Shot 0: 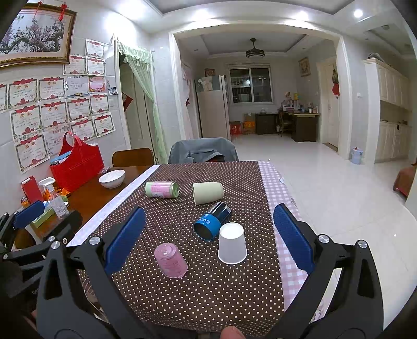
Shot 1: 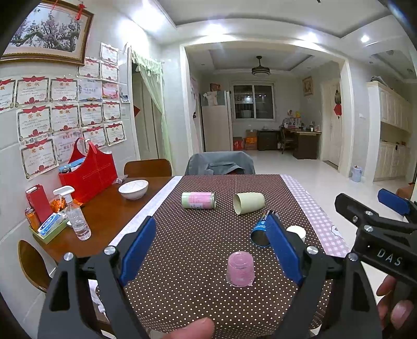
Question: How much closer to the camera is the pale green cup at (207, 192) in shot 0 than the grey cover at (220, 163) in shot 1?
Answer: 653 mm

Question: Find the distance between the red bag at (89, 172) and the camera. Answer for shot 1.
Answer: about 762 mm

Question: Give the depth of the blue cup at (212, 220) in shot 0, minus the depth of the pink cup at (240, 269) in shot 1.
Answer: 115 mm

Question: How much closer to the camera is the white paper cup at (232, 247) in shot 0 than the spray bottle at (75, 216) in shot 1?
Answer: 106 mm

